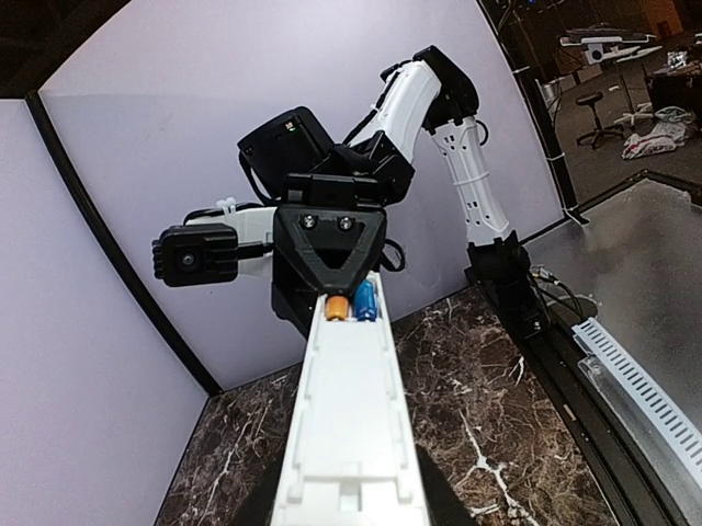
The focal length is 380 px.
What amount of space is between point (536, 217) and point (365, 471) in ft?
2.783

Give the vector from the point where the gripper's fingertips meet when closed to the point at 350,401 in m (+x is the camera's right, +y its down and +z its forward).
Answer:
(0.000, -0.018, 0.001)

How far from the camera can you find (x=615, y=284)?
1.674 feet

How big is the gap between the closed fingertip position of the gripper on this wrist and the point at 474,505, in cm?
4.0

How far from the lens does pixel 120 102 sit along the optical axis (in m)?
0.708

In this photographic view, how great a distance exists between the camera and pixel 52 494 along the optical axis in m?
0.406

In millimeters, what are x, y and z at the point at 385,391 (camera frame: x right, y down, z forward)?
(12, 34, 97)

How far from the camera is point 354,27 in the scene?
64.8 cm

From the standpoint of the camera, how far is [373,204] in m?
0.229

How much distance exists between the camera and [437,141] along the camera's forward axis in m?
0.528

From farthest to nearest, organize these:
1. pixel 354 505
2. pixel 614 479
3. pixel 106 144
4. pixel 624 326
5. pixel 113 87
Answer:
pixel 106 144
pixel 113 87
pixel 624 326
pixel 614 479
pixel 354 505

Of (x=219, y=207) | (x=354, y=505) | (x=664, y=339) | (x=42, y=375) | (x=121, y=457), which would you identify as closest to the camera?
(x=354, y=505)

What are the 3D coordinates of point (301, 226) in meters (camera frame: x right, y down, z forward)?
(-0.022, -0.021, 0.205)

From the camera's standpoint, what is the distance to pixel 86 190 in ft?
2.583

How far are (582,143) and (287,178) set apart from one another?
419.1 cm

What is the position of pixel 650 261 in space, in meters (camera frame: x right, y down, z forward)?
(0.533, -0.005, 0.497)

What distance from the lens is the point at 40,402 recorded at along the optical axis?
1.575 ft

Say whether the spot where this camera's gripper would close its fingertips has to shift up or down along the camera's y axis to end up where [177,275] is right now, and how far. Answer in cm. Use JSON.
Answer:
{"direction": "up", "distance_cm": 4.7}

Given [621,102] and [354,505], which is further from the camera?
[621,102]

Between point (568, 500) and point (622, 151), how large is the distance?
346.8 centimetres

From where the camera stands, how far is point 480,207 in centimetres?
53.0

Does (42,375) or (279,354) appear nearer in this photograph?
(42,375)

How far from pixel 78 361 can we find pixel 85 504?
283mm

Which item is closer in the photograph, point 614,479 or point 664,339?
point 614,479

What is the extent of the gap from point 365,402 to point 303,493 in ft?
0.109

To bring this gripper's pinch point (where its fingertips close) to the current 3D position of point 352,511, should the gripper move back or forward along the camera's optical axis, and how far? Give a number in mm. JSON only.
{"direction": "back", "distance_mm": 32}

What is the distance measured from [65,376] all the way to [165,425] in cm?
27.0
